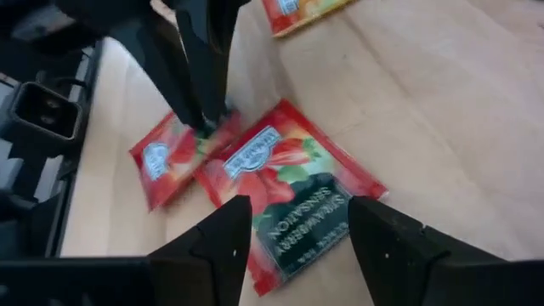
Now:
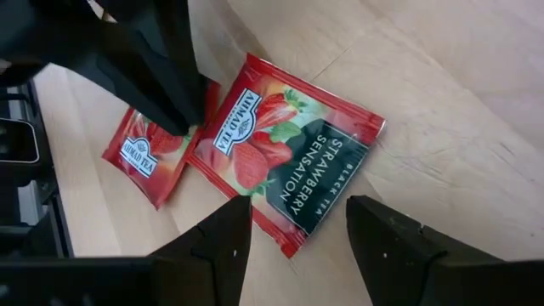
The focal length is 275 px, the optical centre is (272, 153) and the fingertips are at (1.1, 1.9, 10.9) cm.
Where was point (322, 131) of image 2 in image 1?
[328, 184]
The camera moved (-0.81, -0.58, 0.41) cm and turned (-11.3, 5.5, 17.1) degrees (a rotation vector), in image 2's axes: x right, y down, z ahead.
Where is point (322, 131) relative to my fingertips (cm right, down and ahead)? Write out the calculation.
In image 1: (328, 184)
Lens distortion: small
Corrected for the turn = (328, 184) rotated by (11.3, -5.5, -17.1) degrees = (300, 117)
Shift in x = 300 - 322 = -22 px
Pixels from centre = 300 - 272 = 28 px
Depth = (focal length * move right - pixels from centre * move ahead) / shift = (275 * (-0.81) - 28 * 0.41) / (-22) = (-222.75 - 11.48) / (-22) = -234.23 / (-22) = 10.6 cm
Right of the camera = (x - centre x) * depth / focal length = (322 - 272) * 10.6 / 275 = 1.9 cm
Down from the camera = (y - centre y) * depth / focal length = (131 - 153) * 10.6 / 275 = -0.8 cm
Offset = (right, down, depth) - fingertips = (1.9, -0.8, 10.6) - (1.1, 1.9, 10.9) = (0.8, -2.7, -0.3) cm
Is that point where the fingertips would close? no
